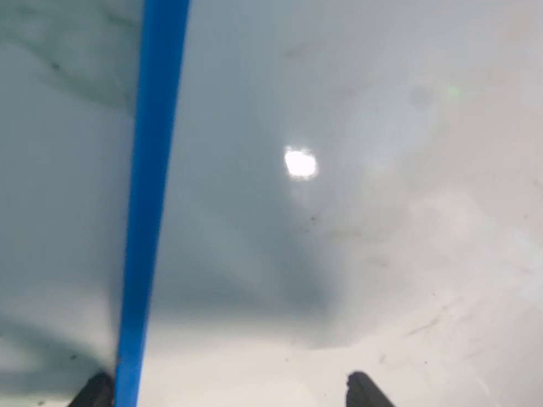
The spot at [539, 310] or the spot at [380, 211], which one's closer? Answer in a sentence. For the spot at [380, 211] versus the spot at [539, 310], closer to the camera is the spot at [380, 211].
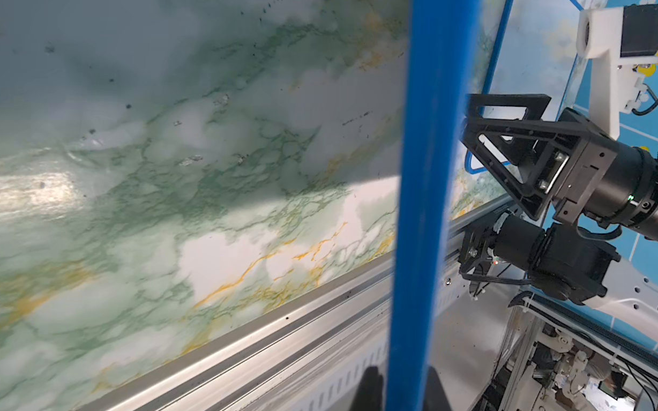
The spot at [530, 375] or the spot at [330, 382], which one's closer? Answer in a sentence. For the spot at [330, 382] versus the spot at [530, 375], closer to the camera is the spot at [330, 382].
